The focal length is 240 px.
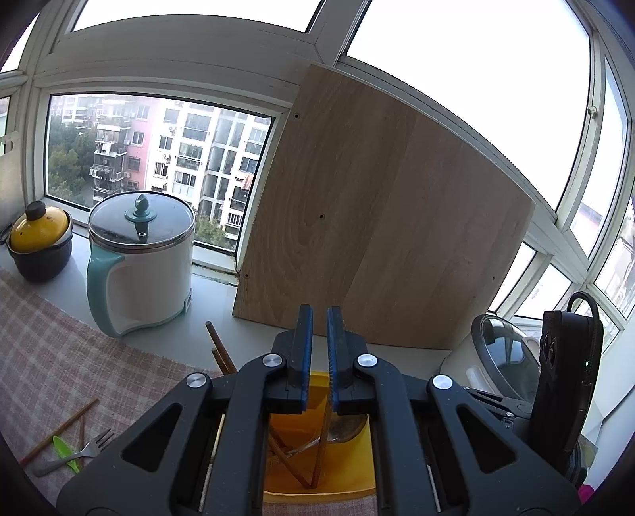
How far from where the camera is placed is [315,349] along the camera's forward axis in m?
0.397

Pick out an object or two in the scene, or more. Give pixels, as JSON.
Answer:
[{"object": "plaid cloth", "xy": [60, 357]}]

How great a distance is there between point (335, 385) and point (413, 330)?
44.5cm

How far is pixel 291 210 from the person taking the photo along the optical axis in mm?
337

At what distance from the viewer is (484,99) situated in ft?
1.233

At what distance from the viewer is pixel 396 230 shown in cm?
36.7

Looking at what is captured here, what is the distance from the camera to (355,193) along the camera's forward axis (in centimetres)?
33.9

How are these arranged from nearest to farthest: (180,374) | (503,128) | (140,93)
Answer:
(180,374) → (140,93) → (503,128)

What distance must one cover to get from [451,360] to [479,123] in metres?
0.505

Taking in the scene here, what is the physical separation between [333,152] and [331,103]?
0.071 m

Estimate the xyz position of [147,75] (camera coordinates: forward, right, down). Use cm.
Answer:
(23.9, -27.3, -28.0)

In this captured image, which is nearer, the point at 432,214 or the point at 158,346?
the point at 158,346

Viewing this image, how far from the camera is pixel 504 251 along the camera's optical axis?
42.0 centimetres

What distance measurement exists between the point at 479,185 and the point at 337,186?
264 millimetres

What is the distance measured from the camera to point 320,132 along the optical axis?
0.990ft

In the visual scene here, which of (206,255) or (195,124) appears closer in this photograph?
(195,124)

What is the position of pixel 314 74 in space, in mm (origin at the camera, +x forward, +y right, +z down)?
(269, -5, -239)

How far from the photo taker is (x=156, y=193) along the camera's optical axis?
1.100ft
